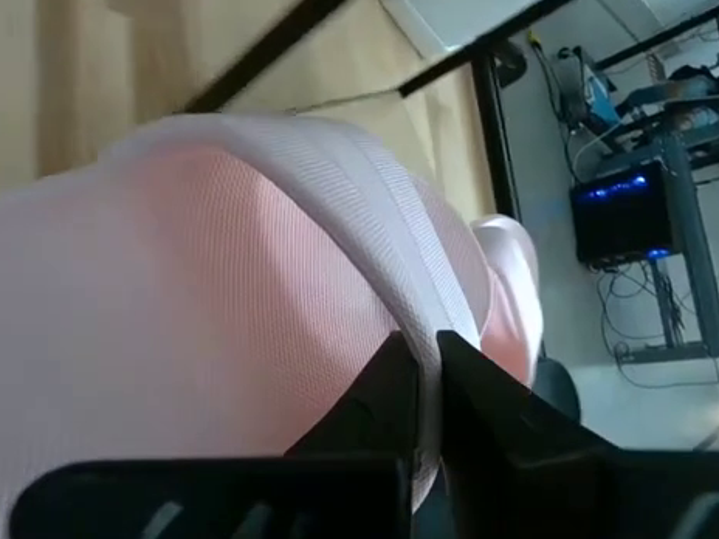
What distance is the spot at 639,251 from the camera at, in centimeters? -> Its depth is about 263.2 centimeters.
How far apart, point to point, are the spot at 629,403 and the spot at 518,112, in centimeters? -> They're about 183.2 centimeters apart.
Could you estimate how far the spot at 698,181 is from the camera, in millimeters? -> It's about 2741 millimeters away.
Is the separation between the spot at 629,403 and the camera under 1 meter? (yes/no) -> No.
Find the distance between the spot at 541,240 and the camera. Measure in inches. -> Looks like 100.8 inches.
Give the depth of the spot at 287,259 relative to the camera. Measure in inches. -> Maybe 6.1 inches.
